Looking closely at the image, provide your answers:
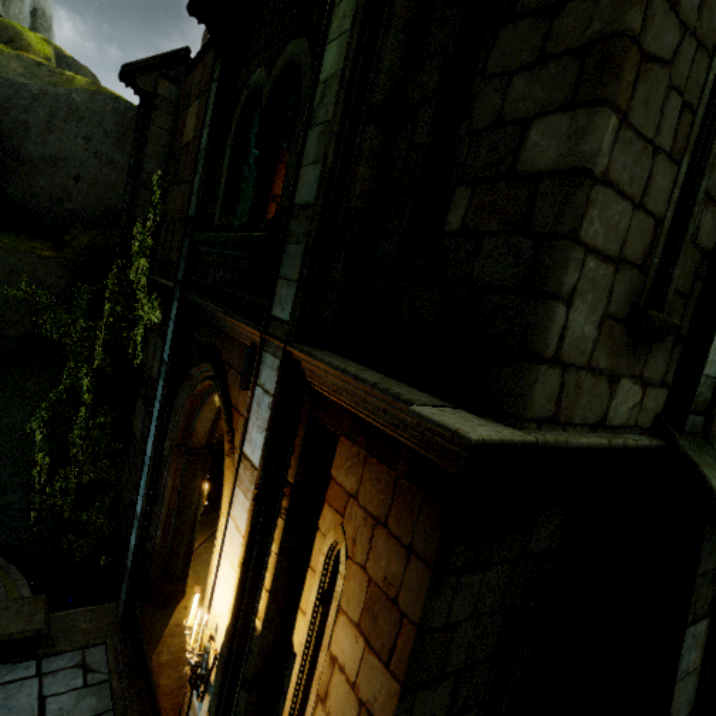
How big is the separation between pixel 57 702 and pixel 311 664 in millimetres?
4725

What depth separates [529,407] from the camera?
2.34 metres

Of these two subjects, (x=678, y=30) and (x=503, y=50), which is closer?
(x=678, y=30)

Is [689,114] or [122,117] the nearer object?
[689,114]

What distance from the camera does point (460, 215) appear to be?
9.17 ft

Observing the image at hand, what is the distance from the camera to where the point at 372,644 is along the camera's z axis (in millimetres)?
3079

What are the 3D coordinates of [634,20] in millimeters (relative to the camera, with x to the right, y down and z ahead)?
(1277, -1562, 2095)

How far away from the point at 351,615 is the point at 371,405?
164 cm

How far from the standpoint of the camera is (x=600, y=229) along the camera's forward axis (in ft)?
7.61

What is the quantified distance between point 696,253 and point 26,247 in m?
13.0

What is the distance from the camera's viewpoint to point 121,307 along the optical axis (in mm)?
9971

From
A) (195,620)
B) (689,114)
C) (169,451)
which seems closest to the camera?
(689,114)

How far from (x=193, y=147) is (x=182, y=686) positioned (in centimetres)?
842

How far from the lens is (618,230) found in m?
2.42

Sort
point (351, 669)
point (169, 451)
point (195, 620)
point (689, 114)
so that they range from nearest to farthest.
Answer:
point (689, 114), point (351, 669), point (195, 620), point (169, 451)

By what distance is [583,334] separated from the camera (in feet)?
8.06

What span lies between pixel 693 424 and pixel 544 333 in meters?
1.95

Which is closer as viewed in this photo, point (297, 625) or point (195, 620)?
point (297, 625)

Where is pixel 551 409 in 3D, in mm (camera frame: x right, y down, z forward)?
(1043, 279, 2447)

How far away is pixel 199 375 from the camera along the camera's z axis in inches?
242

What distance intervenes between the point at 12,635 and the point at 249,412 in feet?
18.4

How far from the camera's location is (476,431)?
209 cm

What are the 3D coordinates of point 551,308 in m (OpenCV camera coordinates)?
(0.96, -0.24, 2.26)
